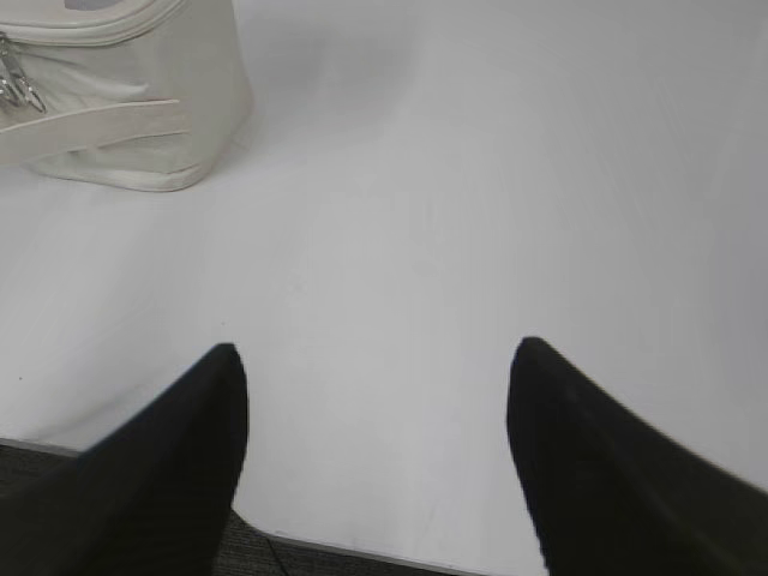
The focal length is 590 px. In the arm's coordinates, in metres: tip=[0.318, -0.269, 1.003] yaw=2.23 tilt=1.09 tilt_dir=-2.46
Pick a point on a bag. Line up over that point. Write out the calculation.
Bag: at (119, 95)
Where the gripper would land: below the picture
Error right in the picture ≈ -0.161 m
Error up in the picture ≈ 0.256 m
Picture right, in the arm's axes = (cos(yaw), sin(yaw)) = (cos(2.23), sin(2.23)) = (-0.612, 0.790)
Picture up, in the arm's axes = (-sin(yaw), cos(yaw)) = (-0.790, -0.612)
Move = error right × picture right + error up × picture up = -0.161 × (-0.612, 0.790) + 0.256 × (-0.790, -0.612) = (-0.104, -0.284) m
Target = tip + move = (0.318, -0.269) + (-0.104, -0.284) = (0.214, -0.553) m
Length of the move = √((-0.104)² + (-0.284)²) = 0.302 m
Lined up before moving (within 0.02 m)? 0.302 ≥ 0.02, so no
